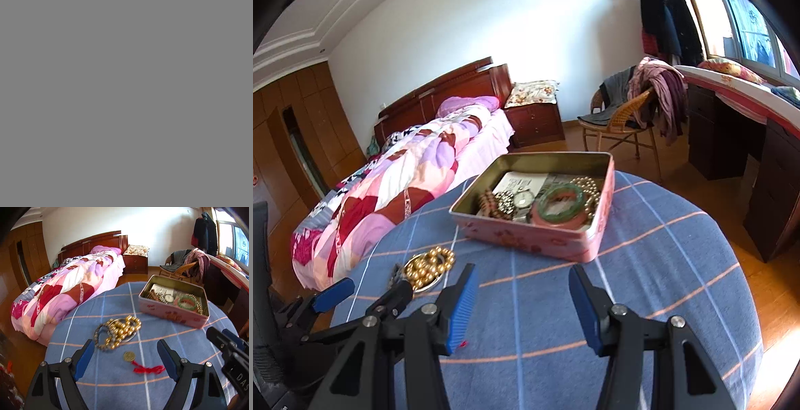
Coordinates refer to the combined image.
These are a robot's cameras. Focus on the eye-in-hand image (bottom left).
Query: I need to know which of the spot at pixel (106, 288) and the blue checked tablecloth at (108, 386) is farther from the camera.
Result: That's the spot at pixel (106, 288).
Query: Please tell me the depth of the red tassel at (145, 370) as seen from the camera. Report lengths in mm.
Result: 154 millimetres, roughly.
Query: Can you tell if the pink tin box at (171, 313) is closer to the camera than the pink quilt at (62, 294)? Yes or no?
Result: yes
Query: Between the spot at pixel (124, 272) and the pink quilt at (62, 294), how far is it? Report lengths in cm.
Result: The distance is about 179.4 centimetres.
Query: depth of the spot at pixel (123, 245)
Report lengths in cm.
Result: 169.9 centimetres, roughly.
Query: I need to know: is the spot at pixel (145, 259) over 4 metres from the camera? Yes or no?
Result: no
